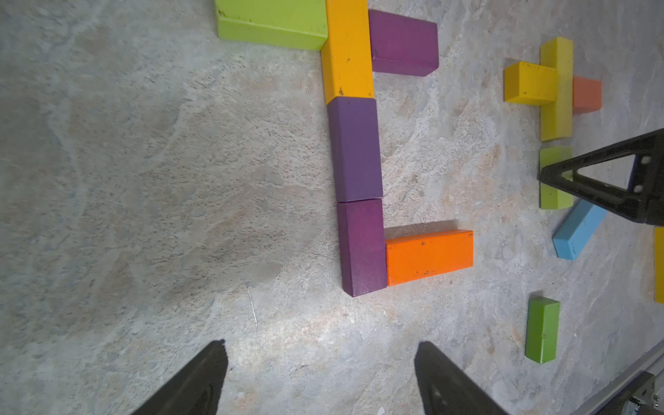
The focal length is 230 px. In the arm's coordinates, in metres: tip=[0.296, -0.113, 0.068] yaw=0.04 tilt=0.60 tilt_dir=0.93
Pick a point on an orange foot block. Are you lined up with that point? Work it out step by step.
Orange foot block: pixel (432, 254)
Where the gripper would land if lowered vertically: (288, 302)
Error right in the image ≈ 0.105 m
Error up in the image ≈ 0.024 m
Image right, in the arm's axes = (cos(yaw), sin(yaw)) = (cos(0.04), sin(0.04)) = (0.999, 0.040)
Image up, in the arm's axes = (-sin(yaw), cos(yaw)) = (-0.040, 0.999)
Move = error right × image right + error up × image up = 0.105 × (0.999, 0.040) + 0.024 × (-0.040, 0.999) = (0.104, 0.028) m
Goal = tip + move = (0.296, -0.113) + (0.104, 0.028) = (0.400, -0.085) m
Distance to move = √(0.104² + 0.028²) = 0.108 m
Lined up (within 0.02 m)? 0.108 ≥ 0.02, so no
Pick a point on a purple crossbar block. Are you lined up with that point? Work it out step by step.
Purple crossbar block: pixel (351, 113)
Where the gripper would land if lowered vertically: (288, 302)
Error right in the image ≈ 0.034 m
Error up in the image ≈ 0.109 m
Image right, in the arm's axes = (cos(yaw), sin(yaw)) = (cos(0.04), sin(0.04)) = (0.999, 0.040)
Image up, in the arm's axes = (-sin(yaw), cos(yaw)) = (-0.040, 0.999)
Move = error right × image right + error up × image up = 0.034 × (0.999, 0.040) + 0.109 × (-0.040, 0.999) = (0.030, 0.110) m
Goal = tip + move = (0.296, -0.113) + (0.030, 0.110) = (0.326, -0.003) m
Distance to move = √(0.030² + 0.110²) = 0.114 m
Lined up (within 0.02 m)? 0.114 ≥ 0.02, so no
